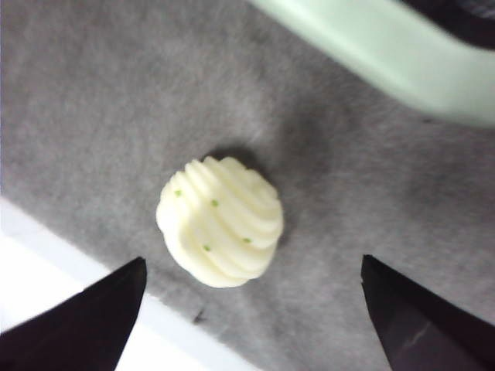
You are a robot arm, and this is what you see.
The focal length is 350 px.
the swirled bun located at (221, 222) sideways correction: Left by 13 millimeters
estimated depth of the swirled bun located at (221, 222): 134 millimeters
